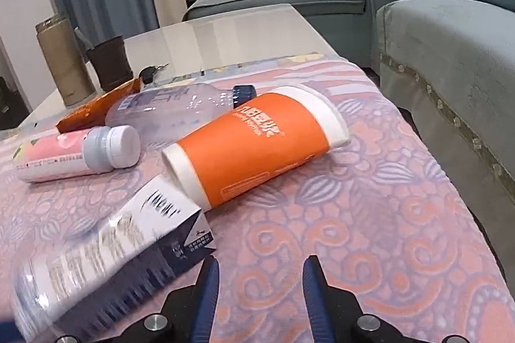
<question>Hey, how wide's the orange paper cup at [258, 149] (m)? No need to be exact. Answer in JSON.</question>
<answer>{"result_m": 0.06}</answer>
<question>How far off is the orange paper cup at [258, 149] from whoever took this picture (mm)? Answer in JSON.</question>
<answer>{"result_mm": 191}</answer>
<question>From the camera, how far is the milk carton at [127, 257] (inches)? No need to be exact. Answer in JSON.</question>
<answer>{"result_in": 6}</answer>
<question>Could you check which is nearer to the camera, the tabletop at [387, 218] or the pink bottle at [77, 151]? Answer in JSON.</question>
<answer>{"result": "tabletop"}</answer>
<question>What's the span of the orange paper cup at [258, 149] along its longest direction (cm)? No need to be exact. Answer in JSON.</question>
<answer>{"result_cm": 12}</answer>
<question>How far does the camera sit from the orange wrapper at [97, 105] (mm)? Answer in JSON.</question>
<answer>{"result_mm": 281}</answer>
